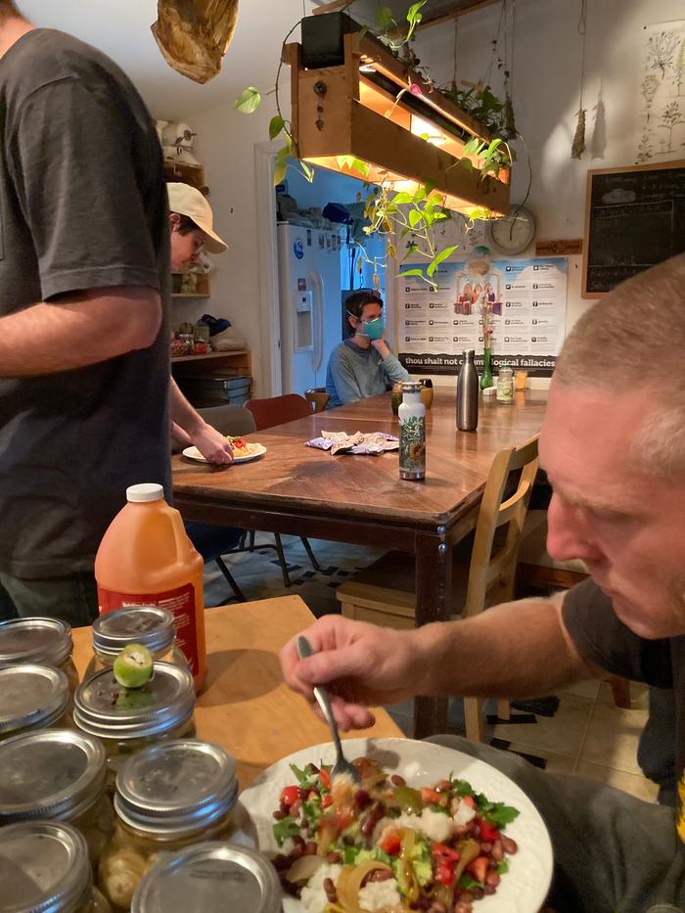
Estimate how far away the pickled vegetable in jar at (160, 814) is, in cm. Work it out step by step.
Endpoints: (98, 871), (234, 762)
Physical span ≈ 12.1 cm
Span in pixels = √((234 - 98)² + (871 - 762)²) = 174 px
Focal length ≈ 710 px
Depth = focal length × physical span / span in pixels = 710 × 12.1 / 174 = 49.4 cm
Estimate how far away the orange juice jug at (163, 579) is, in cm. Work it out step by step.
Endpoints: (137, 484), (199, 689)
Physical span ≈ 26.4 cm
Span in pixels = √((199 - 137)² + (689 - 484)²) = 214 px
Depth = focal length × physical span / span in pixels = 710 × 26.4 / 214 = 87.6 cm
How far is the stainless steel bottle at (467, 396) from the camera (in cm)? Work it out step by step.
Endpoints: (469, 350), (466, 432)
Physical span ≈ 34.6 cm
Span in pixels = √((469 - 466)² + (432 - 350)²) = 82 px
Depth = focal length × physical span / span in pixels = 710 × 34.6 / 82 = 299.6 cm
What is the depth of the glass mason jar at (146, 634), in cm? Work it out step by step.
Endpoints: (83, 677), (190, 668)
Physical span ≈ 11.2 cm
Span in pixels = √((190 - 83)² + (677 - 668)²) = 107 px
Depth = focal length × physical span / span in pixels = 710 × 11.2 / 107 = 74.3 cm
